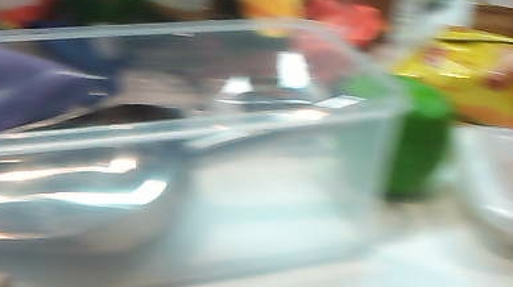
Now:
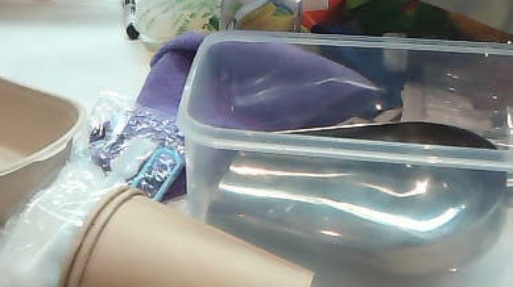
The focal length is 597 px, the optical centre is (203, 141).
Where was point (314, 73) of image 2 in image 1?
[18, 70]
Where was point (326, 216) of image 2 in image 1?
[16, 213]
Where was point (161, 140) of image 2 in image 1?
out of view
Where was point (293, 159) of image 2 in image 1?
out of view
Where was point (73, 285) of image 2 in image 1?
out of view
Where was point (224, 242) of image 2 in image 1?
out of view
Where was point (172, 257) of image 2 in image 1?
out of view
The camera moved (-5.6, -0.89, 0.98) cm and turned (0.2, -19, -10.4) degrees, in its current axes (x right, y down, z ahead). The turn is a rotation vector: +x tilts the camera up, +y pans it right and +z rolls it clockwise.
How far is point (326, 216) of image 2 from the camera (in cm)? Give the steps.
In image 1: (16, 213)
Lens distortion: small
With the camera's turn undone = (16, 213) rotated by (-0.2, 19, 10.4) degrees = (209, 196)
Shift in x = 209 - 326 = -117 px
Pixels from centre = 209 - 203 = 6 px
Depth = (focal length × move right - pixels from centre × move ahead) / shift = (597 × (-5.6) - 6 × 0.98) / (-117) = (-3343.2 - 5.88) / (-117) = -3349.08 / (-117) = 28.6 cm
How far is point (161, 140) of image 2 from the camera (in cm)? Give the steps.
In image 1: out of view, so can't triangulate
Depth ≈ 38.4 cm
